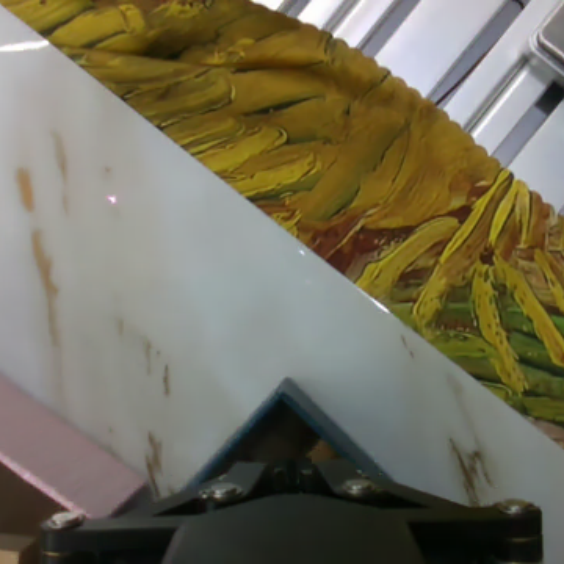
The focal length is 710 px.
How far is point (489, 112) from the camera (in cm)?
32.5
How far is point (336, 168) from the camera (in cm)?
31.9
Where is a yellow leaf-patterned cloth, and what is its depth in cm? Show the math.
Position in the image: (304, 124)
Opposite edges: (382, 303), (494, 161)
Span in pixels = √((494 − 382)² + (303 − 161)²) = 181 px
Actual span ≈ 8.1 cm
Distance from the camera = focal length × actual span / span in pixels = 710 × 8.1 / 181 = 31.8 cm
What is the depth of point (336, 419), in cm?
31.2
